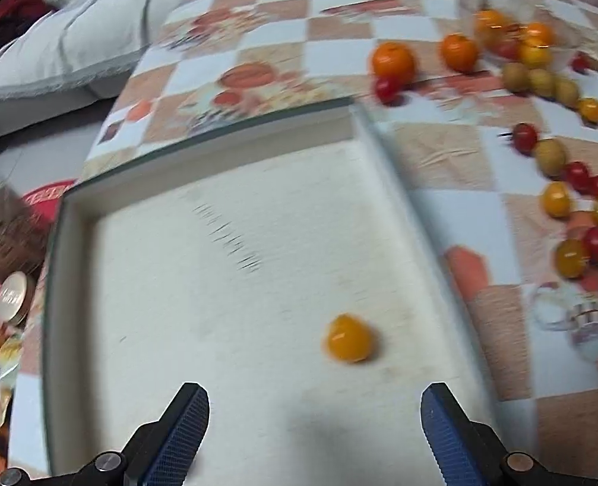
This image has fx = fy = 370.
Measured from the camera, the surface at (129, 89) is 13.1in away.
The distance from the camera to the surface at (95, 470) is 2.5in.
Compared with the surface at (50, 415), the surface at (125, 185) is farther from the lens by 3.4in.
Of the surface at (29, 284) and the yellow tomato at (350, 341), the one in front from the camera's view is the yellow tomato at (350, 341).
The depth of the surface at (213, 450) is 6.0in.
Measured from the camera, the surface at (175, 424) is 3.3in away.
